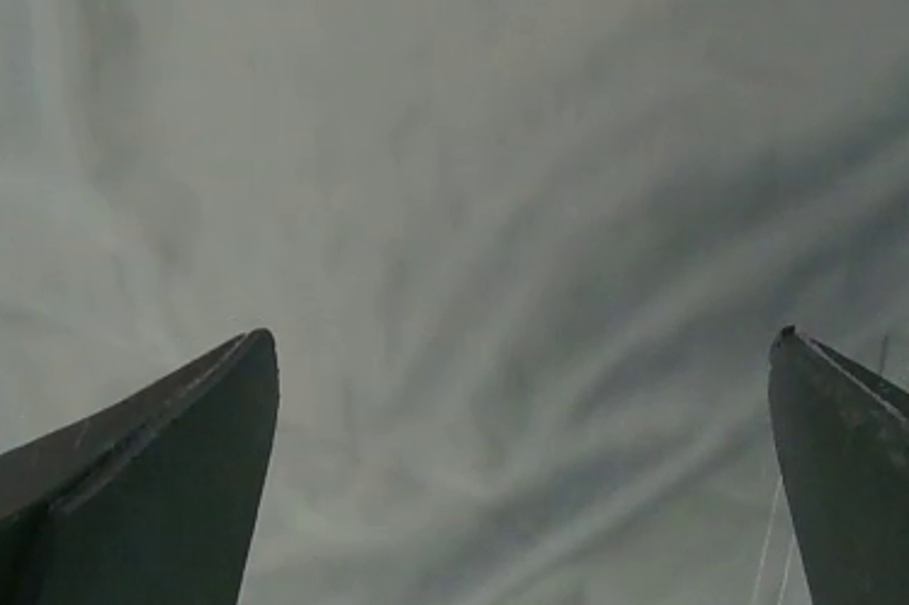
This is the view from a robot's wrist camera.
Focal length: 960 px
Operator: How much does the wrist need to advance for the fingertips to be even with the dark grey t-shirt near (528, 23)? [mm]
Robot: Roughly 101 mm.
